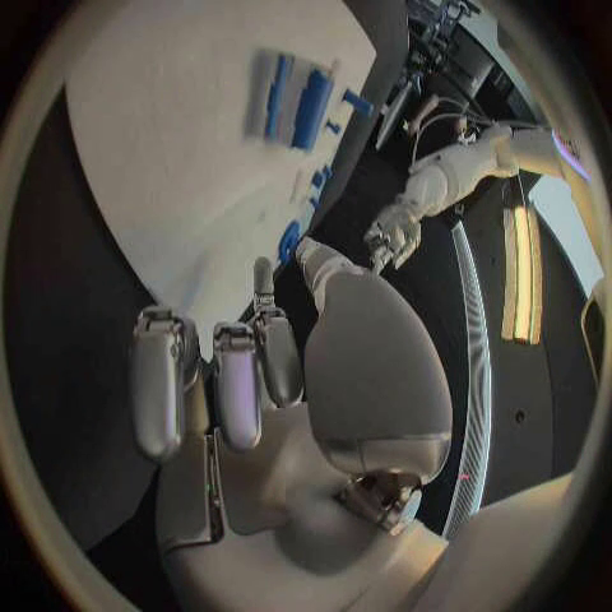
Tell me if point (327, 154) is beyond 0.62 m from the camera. No
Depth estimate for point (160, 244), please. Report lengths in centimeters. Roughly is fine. It's about 9 cm away.
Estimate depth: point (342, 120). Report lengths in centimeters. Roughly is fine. Estimated at 22 cm.
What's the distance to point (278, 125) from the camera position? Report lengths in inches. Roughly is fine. The depth is 4 in.
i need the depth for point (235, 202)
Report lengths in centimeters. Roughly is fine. Maybe 14 cm.
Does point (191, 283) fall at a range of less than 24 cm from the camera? Yes
